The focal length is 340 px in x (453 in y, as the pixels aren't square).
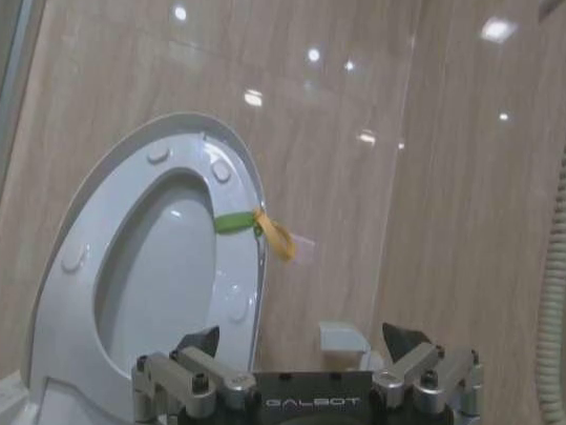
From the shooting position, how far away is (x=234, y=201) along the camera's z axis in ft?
2.147

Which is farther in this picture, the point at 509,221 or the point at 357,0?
the point at 357,0

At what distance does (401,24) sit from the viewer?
1.024m

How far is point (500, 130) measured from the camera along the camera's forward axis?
0.508m

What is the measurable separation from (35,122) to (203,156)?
62.8 centimetres

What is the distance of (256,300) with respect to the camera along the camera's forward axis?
0.591 m

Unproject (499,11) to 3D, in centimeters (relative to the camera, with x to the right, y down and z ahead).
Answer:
(36.9, -25.7, 57.9)

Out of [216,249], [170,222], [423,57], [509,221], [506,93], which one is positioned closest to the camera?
[509,221]

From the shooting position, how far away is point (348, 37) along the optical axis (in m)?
1.011

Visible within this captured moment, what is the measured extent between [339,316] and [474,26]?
0.608 m

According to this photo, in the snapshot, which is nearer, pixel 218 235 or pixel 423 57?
pixel 218 235

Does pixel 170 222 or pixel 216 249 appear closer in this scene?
pixel 216 249

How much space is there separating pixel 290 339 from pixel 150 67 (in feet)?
2.296

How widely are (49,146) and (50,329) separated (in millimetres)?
561

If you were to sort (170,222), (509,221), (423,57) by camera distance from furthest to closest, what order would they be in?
1. (423,57)
2. (170,222)
3. (509,221)

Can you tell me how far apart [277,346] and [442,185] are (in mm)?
541

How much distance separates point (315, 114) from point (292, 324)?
0.455 m

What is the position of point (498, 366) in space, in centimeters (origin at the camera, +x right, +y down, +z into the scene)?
(26.9, 14.4, 41.2)

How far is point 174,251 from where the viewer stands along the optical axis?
675 millimetres

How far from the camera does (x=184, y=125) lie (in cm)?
72.4

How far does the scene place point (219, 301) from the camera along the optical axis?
0.589m

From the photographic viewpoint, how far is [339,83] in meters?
0.999

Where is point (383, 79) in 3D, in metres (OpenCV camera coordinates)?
(0.296, -0.292, 1.005)
